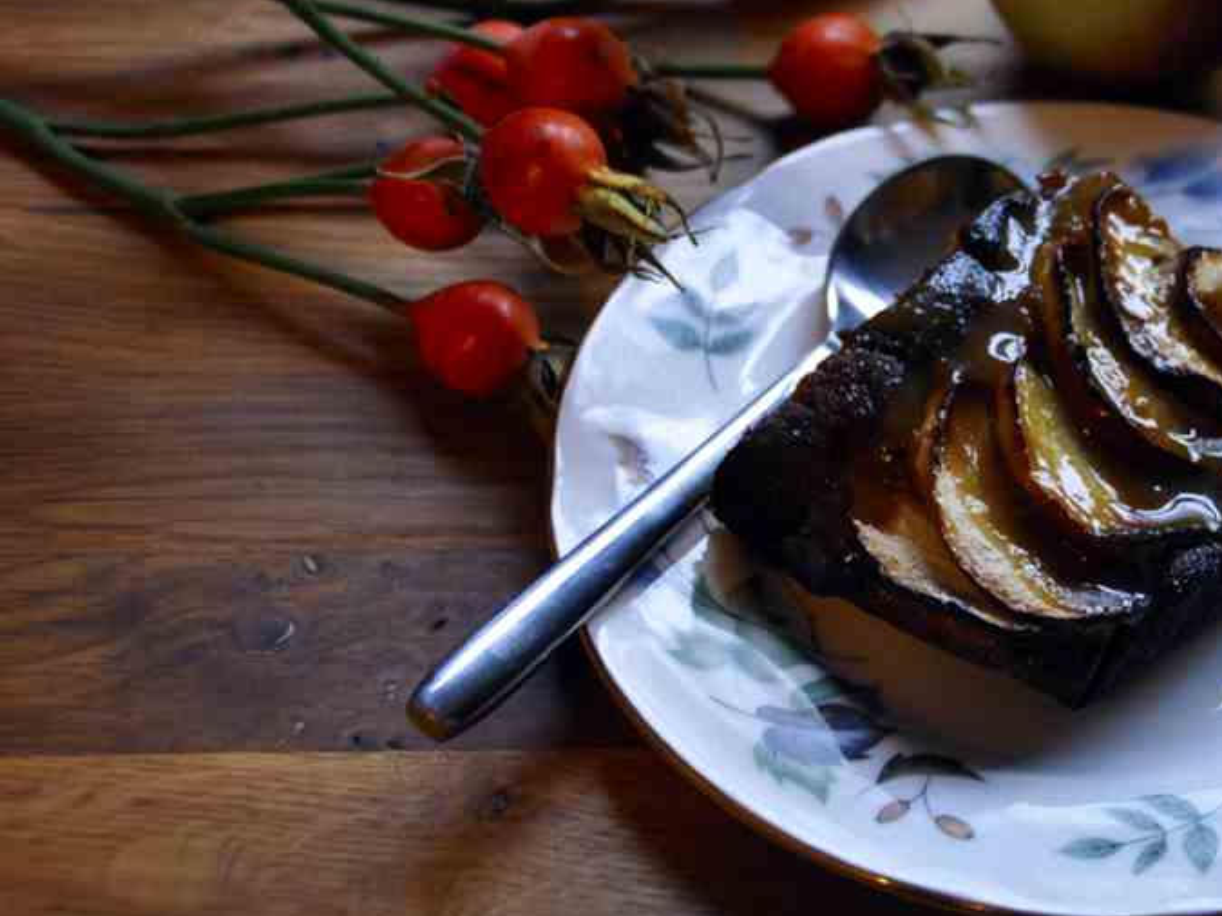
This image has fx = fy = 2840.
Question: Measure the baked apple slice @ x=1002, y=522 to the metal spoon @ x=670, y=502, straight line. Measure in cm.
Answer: 5.9cm

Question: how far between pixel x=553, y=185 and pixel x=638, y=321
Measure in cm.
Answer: 4.6cm

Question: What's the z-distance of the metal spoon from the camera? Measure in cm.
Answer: 50.0cm

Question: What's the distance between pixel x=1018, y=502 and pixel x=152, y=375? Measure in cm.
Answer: 16.9cm

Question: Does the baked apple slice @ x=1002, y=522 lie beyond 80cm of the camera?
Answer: No

